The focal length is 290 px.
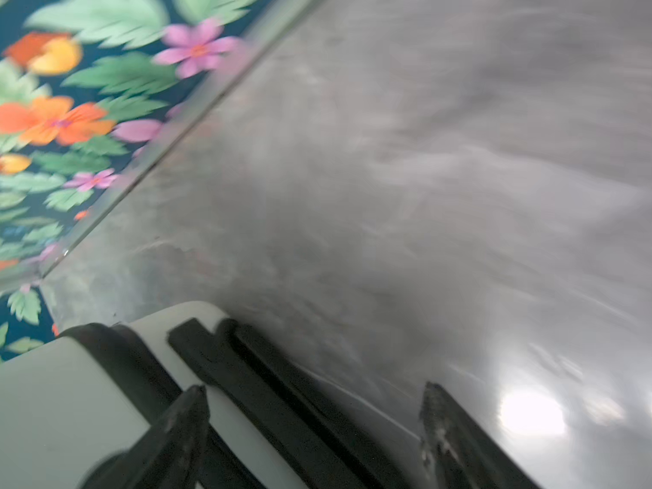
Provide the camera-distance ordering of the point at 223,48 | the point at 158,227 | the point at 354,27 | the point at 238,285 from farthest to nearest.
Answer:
the point at 158,227 → the point at 238,285 → the point at 223,48 → the point at 354,27

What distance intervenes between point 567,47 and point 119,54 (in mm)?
268

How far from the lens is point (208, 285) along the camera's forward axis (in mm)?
297

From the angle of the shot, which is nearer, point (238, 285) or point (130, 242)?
point (238, 285)

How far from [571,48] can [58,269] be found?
70.3 centimetres

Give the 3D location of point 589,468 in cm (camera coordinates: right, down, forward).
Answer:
(14.7, 11.9, 17.4)

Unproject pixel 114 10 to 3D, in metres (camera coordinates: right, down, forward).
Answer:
(-0.130, -0.134, 0.166)

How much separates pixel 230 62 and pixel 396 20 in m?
0.14

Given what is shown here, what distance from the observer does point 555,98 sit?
0.14 meters

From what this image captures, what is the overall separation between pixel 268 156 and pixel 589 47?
187 mm

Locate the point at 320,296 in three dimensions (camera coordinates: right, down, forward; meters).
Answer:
(-0.005, 0.038, 0.233)

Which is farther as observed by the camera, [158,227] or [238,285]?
[158,227]

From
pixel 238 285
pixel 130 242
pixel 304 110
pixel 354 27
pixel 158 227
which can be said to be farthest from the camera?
pixel 130 242

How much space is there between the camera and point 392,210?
190 millimetres

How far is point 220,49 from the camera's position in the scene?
229 millimetres

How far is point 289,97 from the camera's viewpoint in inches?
8.04

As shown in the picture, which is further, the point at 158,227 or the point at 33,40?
the point at 158,227

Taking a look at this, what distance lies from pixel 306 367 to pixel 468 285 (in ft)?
0.50

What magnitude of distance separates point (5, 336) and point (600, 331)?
949 millimetres

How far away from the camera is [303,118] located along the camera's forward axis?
203 mm

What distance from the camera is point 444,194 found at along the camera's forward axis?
0.17 meters

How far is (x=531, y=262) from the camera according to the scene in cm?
16.2

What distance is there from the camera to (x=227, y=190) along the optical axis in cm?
25.4
